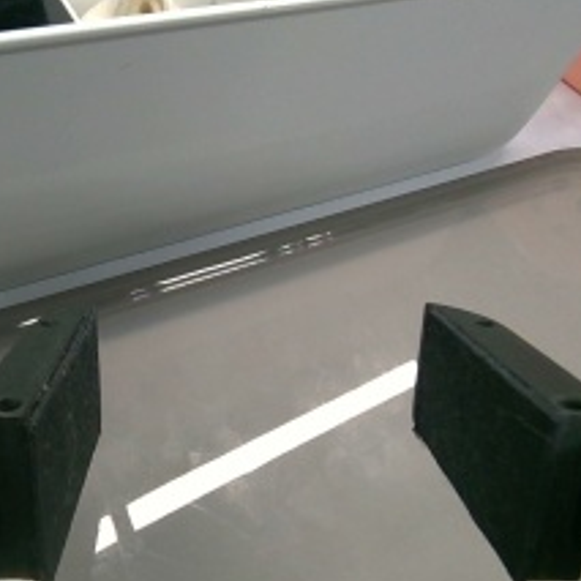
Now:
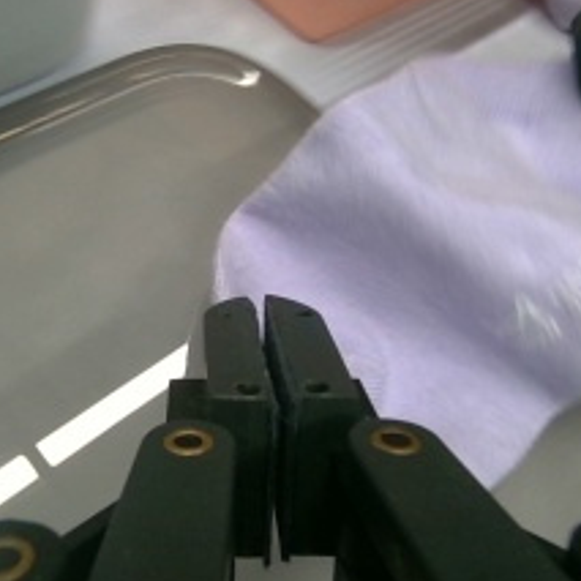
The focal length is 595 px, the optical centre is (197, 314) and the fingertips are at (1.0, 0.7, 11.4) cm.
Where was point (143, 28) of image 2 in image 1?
[541, 135]
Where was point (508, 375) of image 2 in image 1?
out of view
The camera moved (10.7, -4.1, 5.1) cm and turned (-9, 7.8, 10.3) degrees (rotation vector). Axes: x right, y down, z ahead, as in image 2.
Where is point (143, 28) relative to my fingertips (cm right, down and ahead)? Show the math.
Match in image 1: (541, 135)
Lens distortion: small
Without the rotation = (541, 135) rotated by (9, -7.8, -10.3) degrees = (415, -10)
Parallax in x = 415 - 143 = 272 px
Pixels from centre = 415 - 197 = 218 px
Depth = (focal length × move right - pixels from centre × move ahead) / parallax = (595 × 10.7 - 218 × 5.1) / 272 = (6366.5 - 1111.8) / 272 = 5254.7 / 272 = 19.3 cm
Right of the camera = (x - centre x) × depth / focal length = (143 - 197) × 19.3 / 595 = -1.8 cm
Down from the camera = (y - centre y) × depth / focal length = (28 - 314) × 19.3 / 595 = -9.3 cm
From the fingertips = (right, down, depth) - fingertips = (-1.8, -9.3, 19.3) - (1.0, 0.7, 11.4) = (-2.8, -10.0, 7.9) cm
Between the fingers? no
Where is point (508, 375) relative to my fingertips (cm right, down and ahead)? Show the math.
Match in image 1: out of view, so can't triangulate
Depth ≈ 12.7 cm
Right of the camera = (x - centre x) × depth / focal length = (508 - 197) × 12.7 / 595 = 6.6 cm
Down from the camera = (y - centre y) × depth / focal length = (375 - 314) × 12.7 / 595 = 1.3 cm
From the fingertips = (right, down, depth) - fingertips = (6.6, 1.3, 12.7) - (1.0, 0.7, 11.4) = (5.6, 0.6, 1.3) cm
Between the fingers? no
